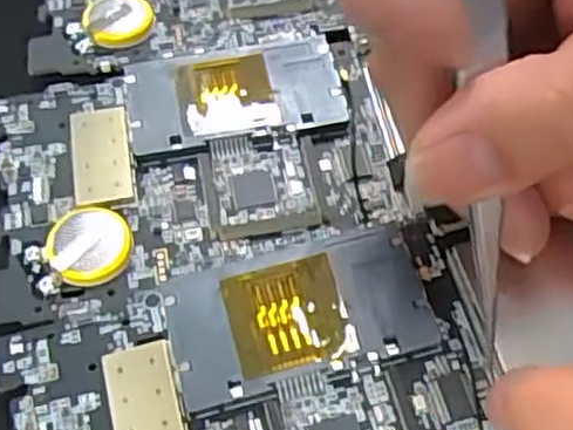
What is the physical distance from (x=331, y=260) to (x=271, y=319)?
20 millimetres

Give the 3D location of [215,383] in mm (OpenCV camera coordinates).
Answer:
(-15, 36, 172)

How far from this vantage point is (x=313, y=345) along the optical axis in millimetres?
177

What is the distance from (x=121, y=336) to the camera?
0.183 m

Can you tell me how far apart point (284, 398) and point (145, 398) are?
1.16 inches

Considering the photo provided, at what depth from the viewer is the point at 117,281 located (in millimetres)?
194

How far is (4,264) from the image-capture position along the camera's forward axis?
19.8 cm

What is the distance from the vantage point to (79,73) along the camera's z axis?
0.760ft

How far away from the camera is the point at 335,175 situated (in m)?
0.209

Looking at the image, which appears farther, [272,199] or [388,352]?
[272,199]

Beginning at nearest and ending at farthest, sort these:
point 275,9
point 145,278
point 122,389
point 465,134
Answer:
1. point 465,134
2. point 122,389
3. point 145,278
4. point 275,9

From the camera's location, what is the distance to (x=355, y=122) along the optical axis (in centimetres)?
21.8

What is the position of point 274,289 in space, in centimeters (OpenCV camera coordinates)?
(-0.3, 1.7, 18.4)

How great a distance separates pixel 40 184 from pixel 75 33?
5.4 cm

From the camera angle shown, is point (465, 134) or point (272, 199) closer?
point (465, 134)

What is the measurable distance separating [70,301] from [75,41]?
84 mm

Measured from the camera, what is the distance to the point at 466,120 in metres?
0.147

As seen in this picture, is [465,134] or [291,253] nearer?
[465,134]

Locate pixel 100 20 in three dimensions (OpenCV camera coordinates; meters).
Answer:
(-0.054, -0.056, 0.238)

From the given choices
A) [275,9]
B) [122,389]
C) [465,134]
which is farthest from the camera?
[275,9]

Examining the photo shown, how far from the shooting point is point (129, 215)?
0.671 ft

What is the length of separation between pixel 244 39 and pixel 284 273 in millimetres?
84

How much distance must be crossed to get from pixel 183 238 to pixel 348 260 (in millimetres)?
42
